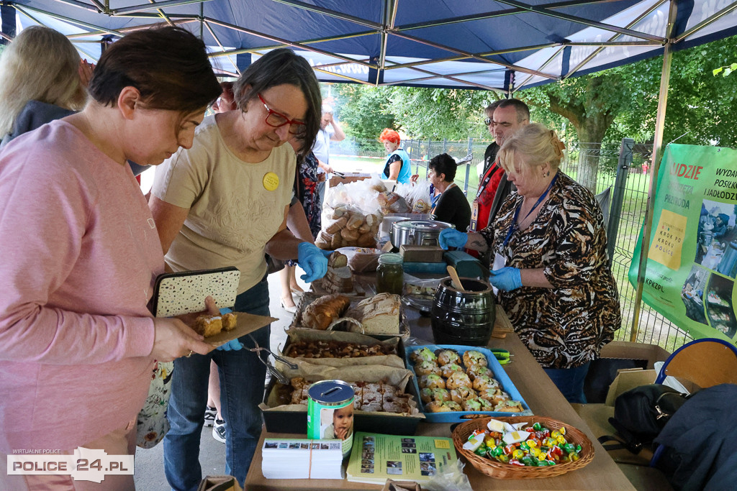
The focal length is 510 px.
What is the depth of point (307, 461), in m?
1.23
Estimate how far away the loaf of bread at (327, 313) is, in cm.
198.0
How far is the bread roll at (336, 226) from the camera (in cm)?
342.0
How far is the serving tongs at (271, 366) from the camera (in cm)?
153.5
